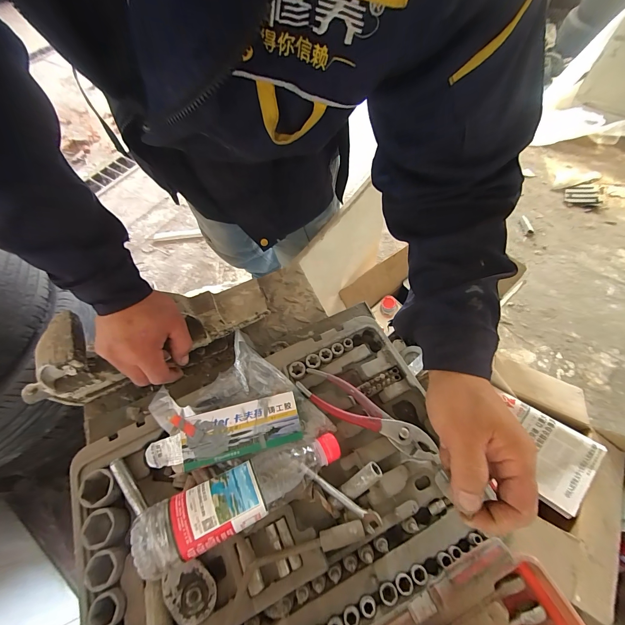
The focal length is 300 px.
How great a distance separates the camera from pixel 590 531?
0.678 meters

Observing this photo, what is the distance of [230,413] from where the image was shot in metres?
0.384

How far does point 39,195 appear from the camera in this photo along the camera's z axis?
0.884 feet

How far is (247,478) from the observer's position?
0.328m

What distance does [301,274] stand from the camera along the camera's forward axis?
0.586 m

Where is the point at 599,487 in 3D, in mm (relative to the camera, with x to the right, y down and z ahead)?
(694, 422, 727)

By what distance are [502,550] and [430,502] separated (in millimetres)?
81

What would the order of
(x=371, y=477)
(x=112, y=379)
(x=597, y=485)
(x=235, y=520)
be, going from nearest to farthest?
(x=235, y=520) → (x=371, y=477) → (x=112, y=379) → (x=597, y=485)

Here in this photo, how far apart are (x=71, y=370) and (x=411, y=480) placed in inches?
17.71

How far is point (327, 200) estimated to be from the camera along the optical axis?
21.40 inches

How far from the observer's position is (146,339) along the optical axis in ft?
1.153

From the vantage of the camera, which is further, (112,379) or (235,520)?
(112,379)

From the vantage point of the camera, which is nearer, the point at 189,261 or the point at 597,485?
the point at 597,485

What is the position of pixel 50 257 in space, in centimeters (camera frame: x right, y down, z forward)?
(-24.8, -5.2, 28.9)

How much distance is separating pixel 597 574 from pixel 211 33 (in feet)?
3.636

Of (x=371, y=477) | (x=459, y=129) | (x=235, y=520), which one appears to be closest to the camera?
(x=459, y=129)

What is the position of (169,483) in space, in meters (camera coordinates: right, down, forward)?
(-0.190, 0.228, 0.406)

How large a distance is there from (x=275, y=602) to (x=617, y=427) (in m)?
1.357

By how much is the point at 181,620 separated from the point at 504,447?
35.5cm

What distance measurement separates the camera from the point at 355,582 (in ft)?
1.098

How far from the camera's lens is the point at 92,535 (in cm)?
36.3

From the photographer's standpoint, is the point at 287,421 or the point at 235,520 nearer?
the point at 235,520

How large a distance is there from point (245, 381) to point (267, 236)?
11.35 inches
